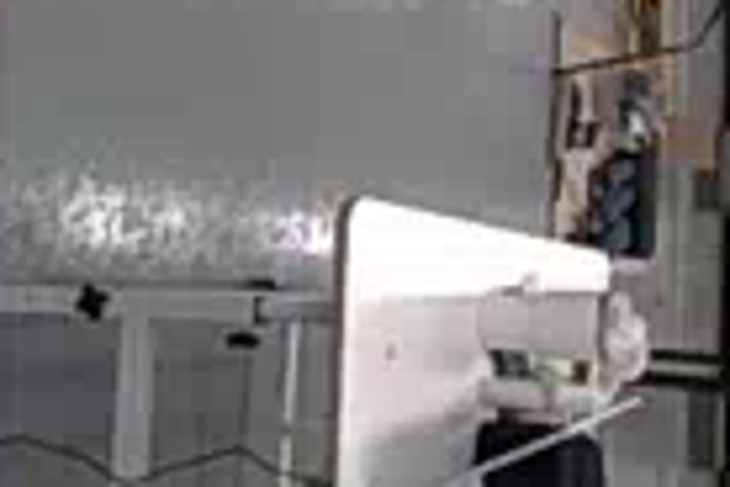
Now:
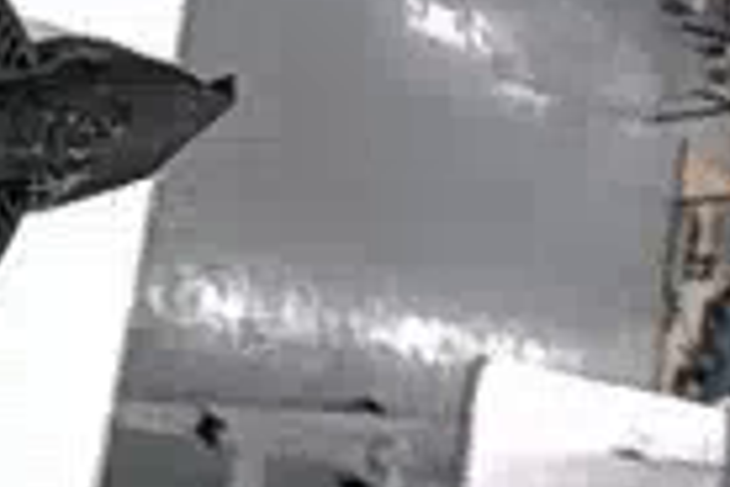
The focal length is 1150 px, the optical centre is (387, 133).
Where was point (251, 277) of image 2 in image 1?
[130, 171]
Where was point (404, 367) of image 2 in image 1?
[292, 247]
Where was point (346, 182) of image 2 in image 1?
[219, 66]
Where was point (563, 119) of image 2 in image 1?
out of view
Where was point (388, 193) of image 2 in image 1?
[263, 75]
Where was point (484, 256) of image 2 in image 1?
[366, 134]
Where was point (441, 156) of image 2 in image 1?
[314, 36]
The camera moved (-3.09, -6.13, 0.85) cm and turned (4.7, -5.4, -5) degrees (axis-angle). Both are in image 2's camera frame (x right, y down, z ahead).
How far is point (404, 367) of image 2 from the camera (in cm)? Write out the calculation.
Match in image 1: (292, 247)
Lens distortion: small
Without the rotation = (292, 247) rotated by (-4.7, 5.4, 5) degrees = (386, 339)
Parallax in y = 339 - 367 = -28 px
Pixels from centre = 339 - 133 = 206 px
Depth = (focal length * move down - pixels from centre * move ahead) / parallax = (1150 * (-6.13) - 206 * 0.85) / (-28) = (-7049.5 - 175.1) / (-28) = -7224.6 / (-28) = 258.0 cm
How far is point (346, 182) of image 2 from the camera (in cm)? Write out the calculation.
Match in image 1: (219, 66)
Lens distortion: small
Without the rotation = (219, 66) rotated by (-4.7, 5.4, 5) degrees = (331, 151)
Parallax in y = 151 - 182 = -31 px
Pixels from centre = 151 - 133 = 18 px
Depth = (focal length * move down - pixels from centre * move ahead) / parallax = (1150 * (-6.13) - 18 * 0.85) / (-31) = (-7049.5 - 15.3) / (-31) = -7064.8 / (-31) = 227.9 cm
